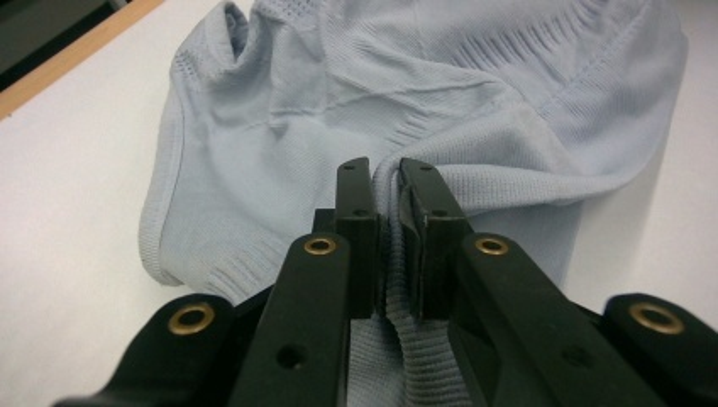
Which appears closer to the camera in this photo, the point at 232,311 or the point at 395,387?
the point at 232,311

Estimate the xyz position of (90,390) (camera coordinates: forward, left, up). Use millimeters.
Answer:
(156, 115, -81)

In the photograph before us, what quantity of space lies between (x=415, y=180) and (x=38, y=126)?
1.057 ft

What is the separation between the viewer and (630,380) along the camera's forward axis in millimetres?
47

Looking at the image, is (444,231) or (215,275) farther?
(215,275)

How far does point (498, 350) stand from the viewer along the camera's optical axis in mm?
59

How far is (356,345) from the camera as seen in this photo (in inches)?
3.91

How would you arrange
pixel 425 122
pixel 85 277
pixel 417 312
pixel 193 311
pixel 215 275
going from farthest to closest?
pixel 85 277 > pixel 425 122 > pixel 215 275 > pixel 417 312 > pixel 193 311

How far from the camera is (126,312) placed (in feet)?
0.575

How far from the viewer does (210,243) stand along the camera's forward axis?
139mm

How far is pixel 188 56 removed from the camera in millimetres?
203

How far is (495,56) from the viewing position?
0.599ft

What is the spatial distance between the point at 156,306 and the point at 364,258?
0.452 ft

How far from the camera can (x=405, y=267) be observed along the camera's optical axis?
0.312 ft

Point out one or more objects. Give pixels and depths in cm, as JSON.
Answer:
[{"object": "garment", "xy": [407, 100], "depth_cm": 16.9}]

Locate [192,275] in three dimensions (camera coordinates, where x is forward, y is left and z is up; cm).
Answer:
(13.0, 5.9, -2.6)

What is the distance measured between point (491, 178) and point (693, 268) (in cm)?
9.9

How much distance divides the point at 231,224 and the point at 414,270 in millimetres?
87
